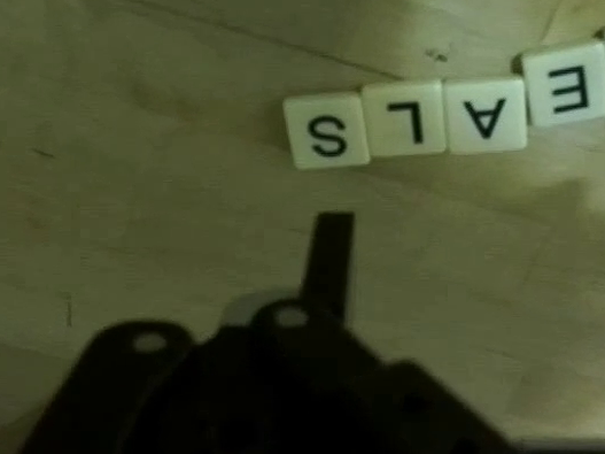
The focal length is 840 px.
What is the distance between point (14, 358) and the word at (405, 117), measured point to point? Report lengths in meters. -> 0.144 m
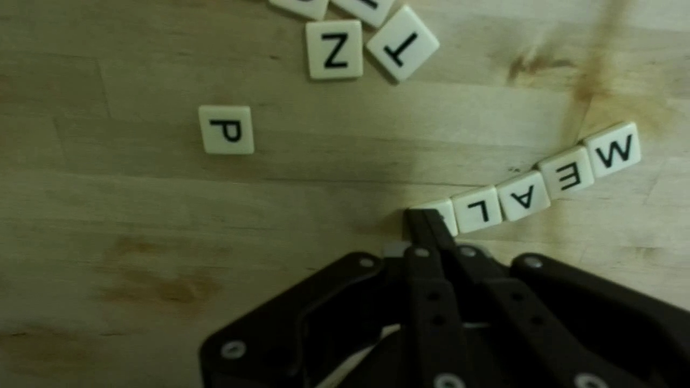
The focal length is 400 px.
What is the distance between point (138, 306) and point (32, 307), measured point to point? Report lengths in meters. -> 0.052 m
